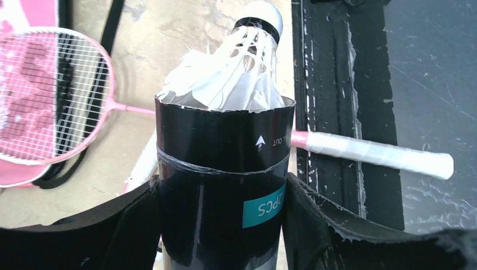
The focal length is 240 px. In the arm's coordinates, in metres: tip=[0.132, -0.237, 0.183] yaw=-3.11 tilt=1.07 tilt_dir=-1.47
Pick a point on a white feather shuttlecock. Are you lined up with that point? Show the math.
White feather shuttlecock: at (223, 81)
Where the gripper would land if lowered straight down: (229, 178)
Error right in the picture ≈ 0.006 m (measured in the arm's xy plane; from this camera angle, the point appears left of the landing spot)
Error up in the picture ≈ 0.035 m
Picture right, in the arm's axes = (cos(yaw), sin(yaw)) = (cos(-3.11), sin(-3.11)) = (-1.000, -0.032)
Picture up, in the arm's axes = (-sin(yaw), cos(yaw)) = (0.032, -1.000)
Move = error right × picture right + error up × picture up = 0.006 × (-1.000, -0.032) + 0.035 × (0.032, -1.000) = (-0.005, -0.035) m
Goal = tip + move = (0.132, -0.237) + (-0.005, -0.035) = (0.127, -0.272) m
Distance to move = √((-0.005)² + (-0.035)²) = 0.035 m
Lined up (within 0.02 m)? 0.035 ≥ 0.02, so no
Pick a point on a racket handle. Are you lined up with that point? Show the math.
Racket handle: at (432, 164)
Where the gripper would land if lowered straight down: (229, 178)
Error right in the picture ≈ 0.208 m
Error up in the picture ≈ 0.025 m
Picture right, in the arm's axes = (cos(yaw), sin(yaw)) = (cos(-3.11), sin(-3.11)) = (-1.000, -0.032)
Picture up, in the arm's axes = (-sin(yaw), cos(yaw)) = (0.032, -1.000)
Move = error right × picture right + error up × picture up = 0.208 × (-1.000, -0.032) + 0.025 × (0.032, -1.000) = (-0.207, -0.032) m
Goal = tip + move = (0.132, -0.237) + (-0.207, -0.032) = (-0.075, -0.269) m
Distance to move = √((-0.207)² + (-0.032)²) = 0.209 m
Lined up (within 0.02 m)? 0.209 ≥ 0.02, so no
